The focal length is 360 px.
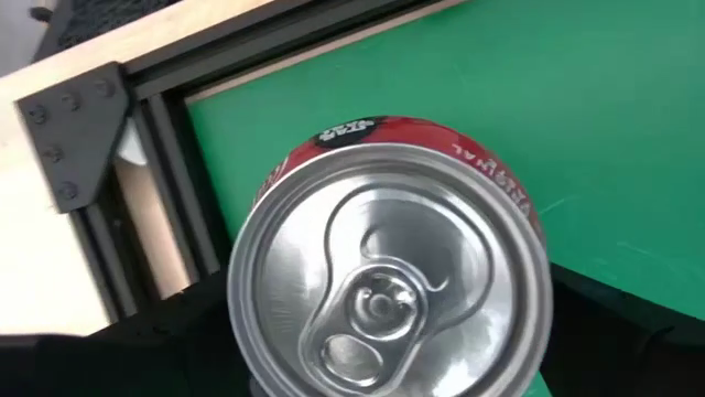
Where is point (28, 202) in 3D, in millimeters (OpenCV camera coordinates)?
(-200, 0, 215)

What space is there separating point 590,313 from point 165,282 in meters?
0.210

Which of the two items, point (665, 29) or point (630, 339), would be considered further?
point (665, 29)

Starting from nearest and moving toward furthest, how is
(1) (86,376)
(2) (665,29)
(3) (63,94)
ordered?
(1) (86,376), (2) (665,29), (3) (63,94)

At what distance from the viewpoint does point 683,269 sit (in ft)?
0.570

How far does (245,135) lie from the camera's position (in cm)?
20.1

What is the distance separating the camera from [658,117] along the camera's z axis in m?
0.167

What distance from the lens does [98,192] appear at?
0.189 m

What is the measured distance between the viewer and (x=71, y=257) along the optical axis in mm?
212

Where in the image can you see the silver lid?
[388, 283]

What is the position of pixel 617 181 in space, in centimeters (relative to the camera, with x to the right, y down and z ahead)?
(12.9, -1.0, 17.4)

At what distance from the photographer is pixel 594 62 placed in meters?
0.169

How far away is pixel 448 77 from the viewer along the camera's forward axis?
0.185 metres

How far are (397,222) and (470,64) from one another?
0.143 metres

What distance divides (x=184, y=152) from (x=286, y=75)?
0.229ft

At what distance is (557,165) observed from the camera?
17.9 centimetres

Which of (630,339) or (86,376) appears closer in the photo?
(86,376)

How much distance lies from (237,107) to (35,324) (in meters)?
0.190
